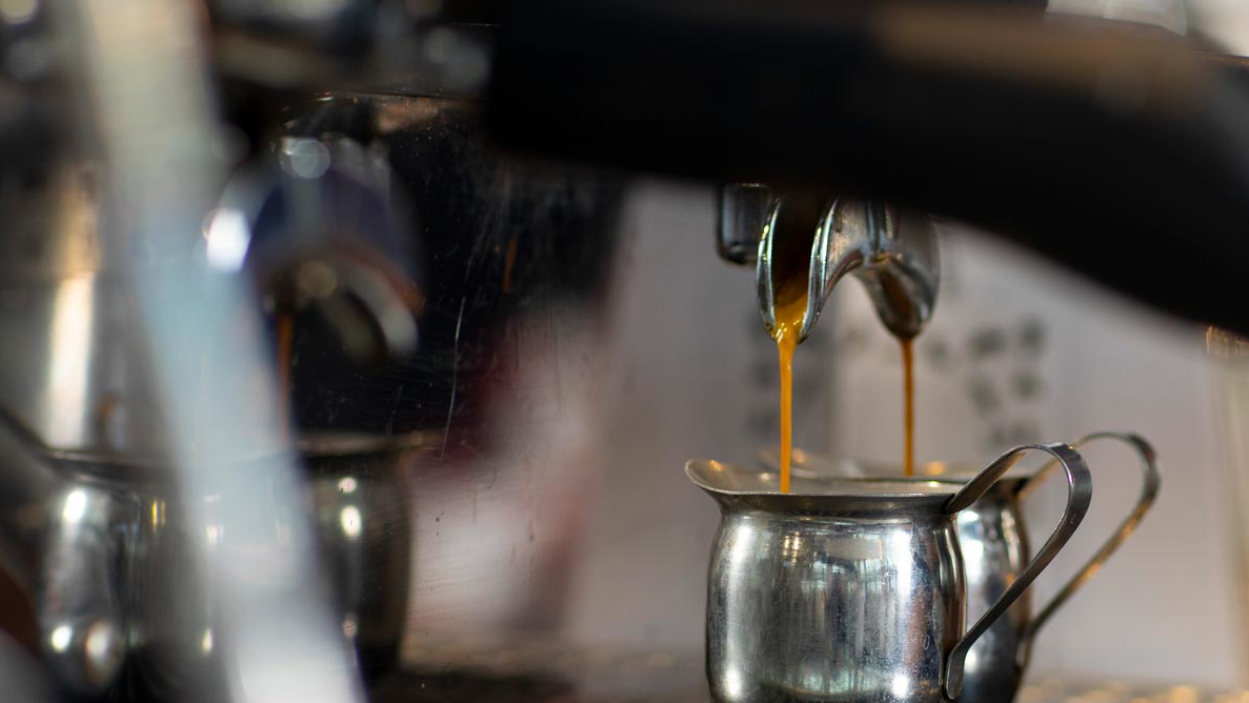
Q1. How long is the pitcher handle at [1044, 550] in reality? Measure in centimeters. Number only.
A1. 5.1

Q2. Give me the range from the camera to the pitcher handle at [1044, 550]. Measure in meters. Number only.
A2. 0.509

